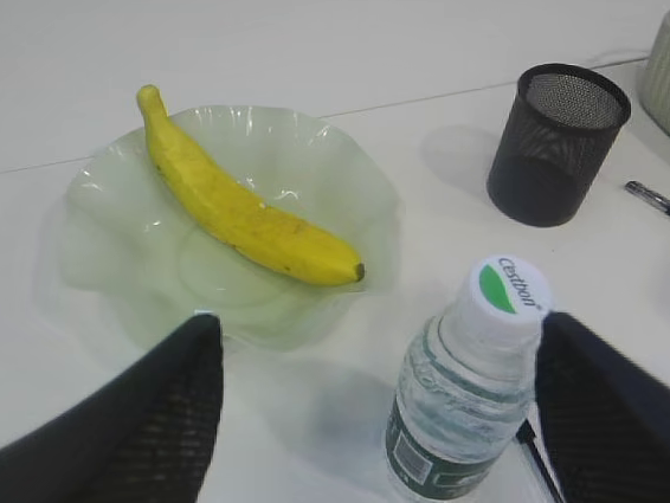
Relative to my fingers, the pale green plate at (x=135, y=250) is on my left.
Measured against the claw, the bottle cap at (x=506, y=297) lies right.
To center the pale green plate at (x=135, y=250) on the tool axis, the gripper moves 0.167 meters left and 0.106 meters down.
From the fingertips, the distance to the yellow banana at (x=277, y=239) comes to 0.280 meters.
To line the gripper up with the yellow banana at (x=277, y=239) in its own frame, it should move 0.066 meters left and 0.092 meters down.
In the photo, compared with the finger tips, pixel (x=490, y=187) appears higher.
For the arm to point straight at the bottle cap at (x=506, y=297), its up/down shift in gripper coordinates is 0.035 meters down.
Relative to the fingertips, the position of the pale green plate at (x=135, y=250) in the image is higher.
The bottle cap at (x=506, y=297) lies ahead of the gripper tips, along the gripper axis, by 0.083 meters.
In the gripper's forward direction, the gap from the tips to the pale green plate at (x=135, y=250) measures 0.267 meters.
